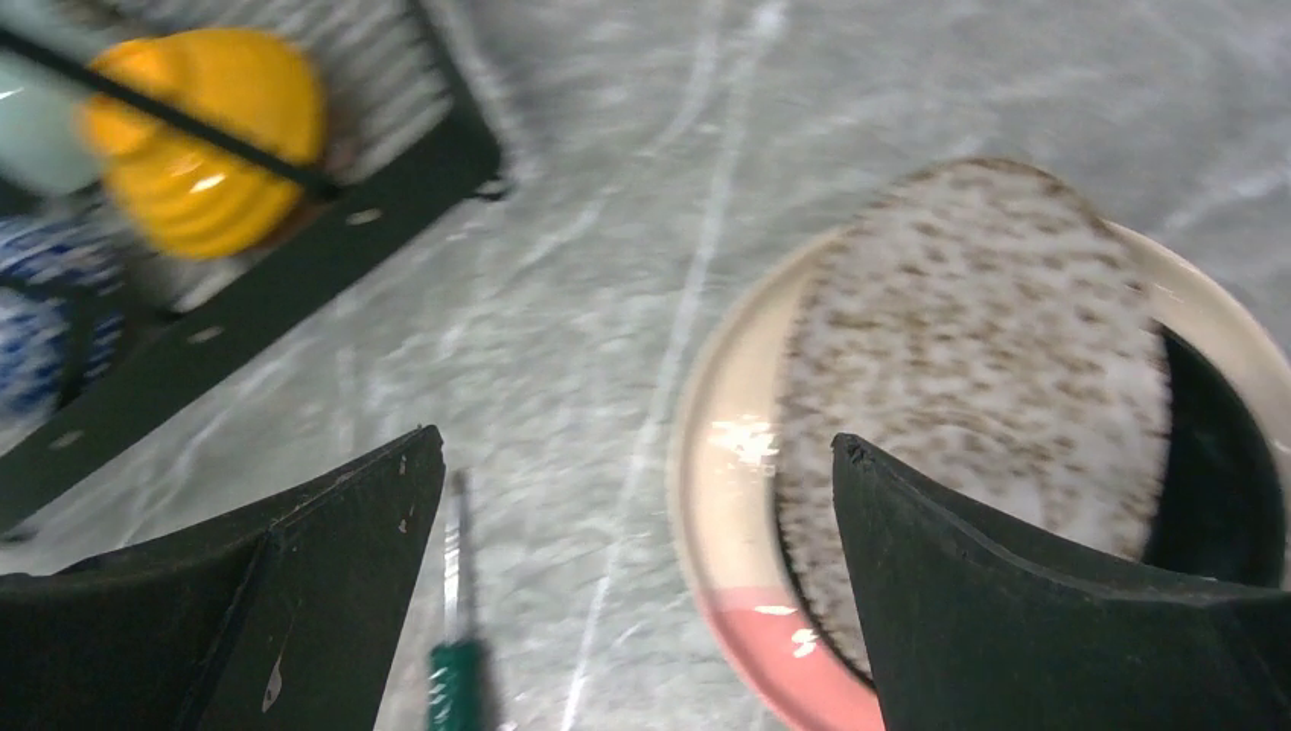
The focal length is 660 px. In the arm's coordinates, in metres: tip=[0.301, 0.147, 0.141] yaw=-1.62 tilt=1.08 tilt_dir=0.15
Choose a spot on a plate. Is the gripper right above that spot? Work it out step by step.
Plate: pixel (781, 658)
Going straight down, the gripper lands at: (747, 459)
Error right in the image ≈ 0.012 m
Error up in the image ≈ -0.074 m
Image right, in the arm's axes = (cos(yaw), sin(yaw)) = (cos(-1.62), sin(-1.62)) = (-0.049, -0.999)
Image up, in the arm's axes = (-sin(yaw), cos(yaw)) = (0.999, -0.049)
Move = error right × image right + error up × image up = 0.012 × (-0.049, -0.999) + (-0.074) × (0.999, -0.049) = (-0.075, -0.008) m
Goal = tip + move = (0.301, 0.147) + (-0.075, -0.008) = (0.226, 0.139) m
Length of the move = √((-0.075)² + (-0.008)²) = 0.075 m
Lined up (within 0.02 m)? 0.075 ≥ 0.02, so no
